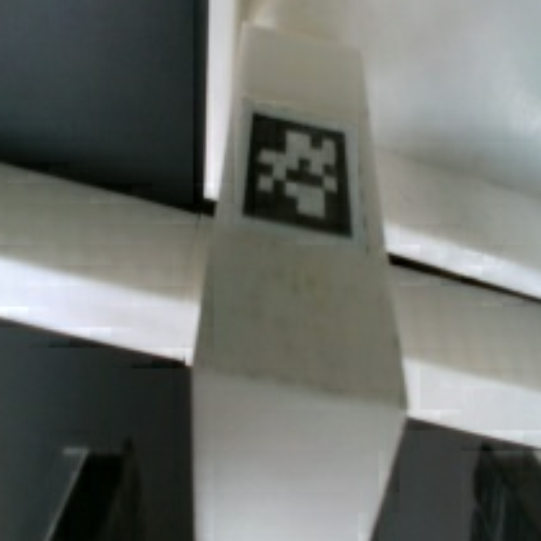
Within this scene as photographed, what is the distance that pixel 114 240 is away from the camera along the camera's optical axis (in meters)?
0.16

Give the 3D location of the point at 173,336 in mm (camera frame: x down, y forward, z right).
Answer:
(15, 163, -38)

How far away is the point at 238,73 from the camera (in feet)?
0.32

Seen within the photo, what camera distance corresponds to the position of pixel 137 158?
6.58 inches

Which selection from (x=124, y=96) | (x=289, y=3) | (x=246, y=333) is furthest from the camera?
(x=124, y=96)

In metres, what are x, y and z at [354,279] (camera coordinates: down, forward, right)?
(0.001, 0.070, 0.014)

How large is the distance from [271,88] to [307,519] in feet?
0.18

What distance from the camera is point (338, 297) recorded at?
6.8 centimetres

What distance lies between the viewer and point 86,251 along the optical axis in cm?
16.0

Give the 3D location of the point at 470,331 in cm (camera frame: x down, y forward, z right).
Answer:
(1.4, 16.7, 8.3)

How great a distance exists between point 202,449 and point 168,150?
0.11 meters

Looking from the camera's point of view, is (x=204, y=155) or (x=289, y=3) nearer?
(x=289, y=3)

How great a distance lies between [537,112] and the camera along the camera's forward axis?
0.468 ft

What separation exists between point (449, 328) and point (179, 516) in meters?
0.20

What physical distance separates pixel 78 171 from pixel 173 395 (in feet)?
0.29

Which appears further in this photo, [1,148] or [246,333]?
[1,148]

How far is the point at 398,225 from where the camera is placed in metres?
0.14

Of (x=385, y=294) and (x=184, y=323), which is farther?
(x=184, y=323)

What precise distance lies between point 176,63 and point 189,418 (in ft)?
0.42

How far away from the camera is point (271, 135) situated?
0.285ft

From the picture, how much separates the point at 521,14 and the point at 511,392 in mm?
81

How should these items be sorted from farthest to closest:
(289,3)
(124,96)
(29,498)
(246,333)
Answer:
(29,498), (124,96), (289,3), (246,333)

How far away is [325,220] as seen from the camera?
0.249 feet
